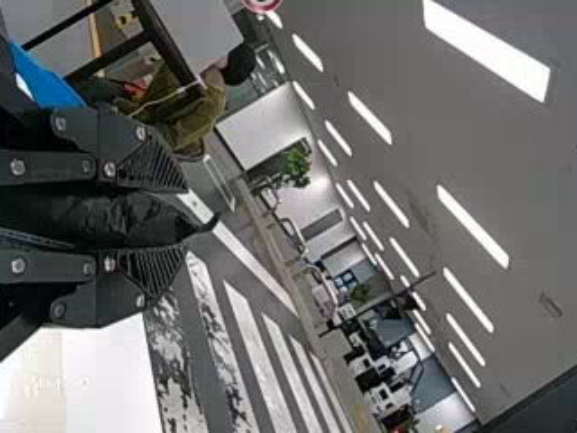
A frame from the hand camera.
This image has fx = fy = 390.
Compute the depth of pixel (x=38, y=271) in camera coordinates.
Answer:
0.12 m
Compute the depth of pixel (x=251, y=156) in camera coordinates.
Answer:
7.74 m
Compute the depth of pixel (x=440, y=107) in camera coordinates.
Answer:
3.85 m
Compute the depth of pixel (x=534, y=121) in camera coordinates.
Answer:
2.65 m
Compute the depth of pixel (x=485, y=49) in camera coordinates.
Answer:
2.61 m
